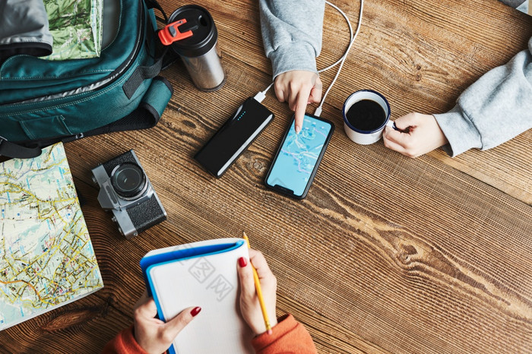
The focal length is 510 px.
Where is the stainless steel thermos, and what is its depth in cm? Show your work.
Location: (199, 47)
Edge pixels: (188, 5), (211, 90)
Span in the image = sqrt((211 - 188)^2 + (90 - 5)^2) = 88 px
Physical span ≈ 14.4 cm
Depth = focal length * physical span / span in the image = 510 * 14.4 / 88 = 83.5 cm
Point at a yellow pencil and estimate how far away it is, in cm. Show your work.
Location: (259, 292)
Edge pixels: (244, 232), (270, 333)
Span in the image = sqrt((270 - 244)^2 + (333 - 232)^2) = 104 px
Physical span ≈ 15.2 cm
Depth = focal length * physical span / span in the image = 510 * 15.2 / 104 = 74.5 cm
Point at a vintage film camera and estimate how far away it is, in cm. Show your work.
Location: (128, 194)
Edge pixels: (110, 159), (146, 229)
Span in the image = sqrt((146 - 110)^2 + (229 - 159)^2) = 79 px
Physical span ≈ 13.3 cm
Depth = focal length * physical span / span in the image = 510 * 13.3 / 79 = 85.9 cm
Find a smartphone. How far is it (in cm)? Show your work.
Location: (299, 156)
Edge pixels: (280, 192), (321, 118)
Span in the image = sqrt((321 - 280)^2 + (192 - 118)^2) = 85 px
Physical span ≈ 14.9 cm
Depth = focal length * physical span / span in the image = 510 * 14.9 / 85 = 89.4 cm
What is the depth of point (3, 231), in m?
0.887
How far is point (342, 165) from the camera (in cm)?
89.6
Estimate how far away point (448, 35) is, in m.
0.924
